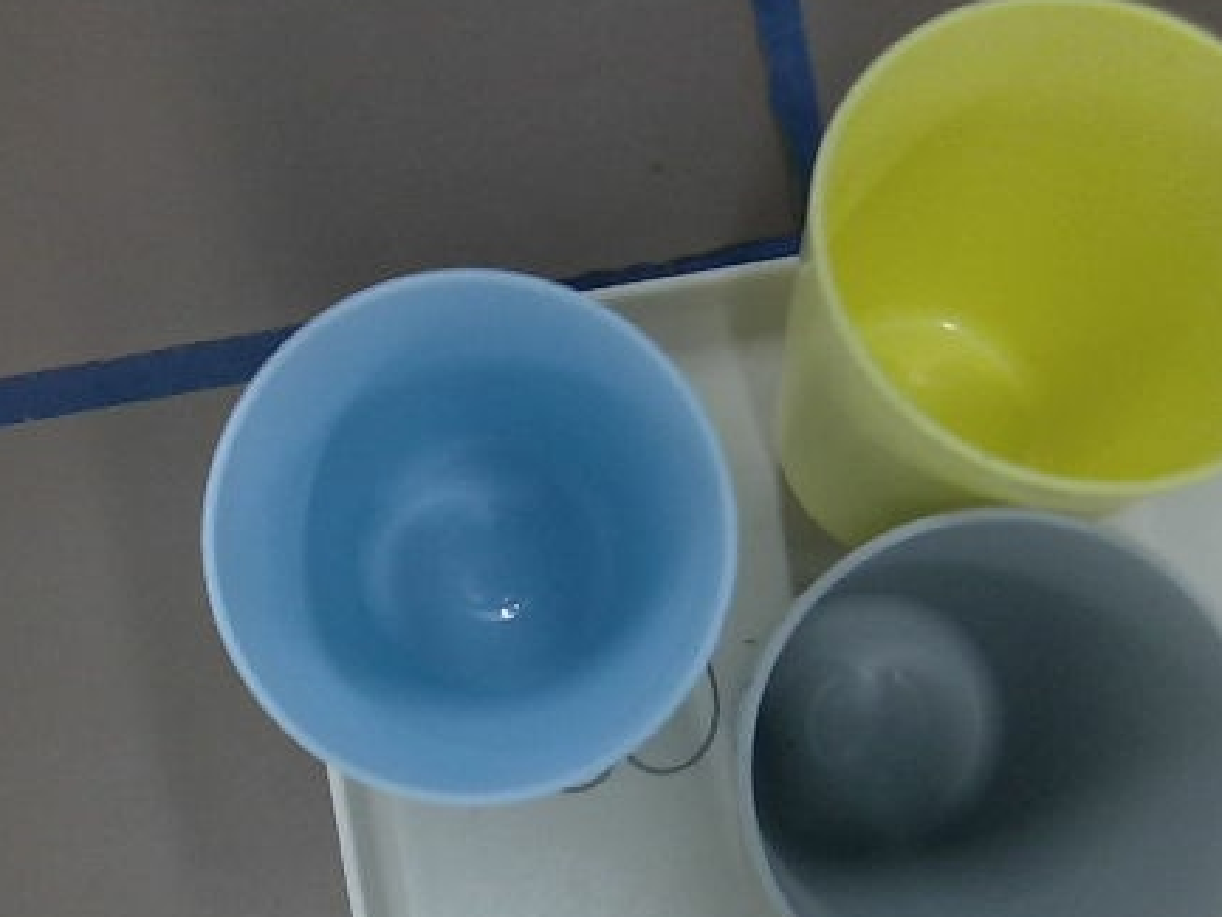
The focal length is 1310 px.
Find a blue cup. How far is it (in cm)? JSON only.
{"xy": [469, 534], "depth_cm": 26.3}
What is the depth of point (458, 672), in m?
0.262
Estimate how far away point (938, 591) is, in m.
0.237
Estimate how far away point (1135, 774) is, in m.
0.214
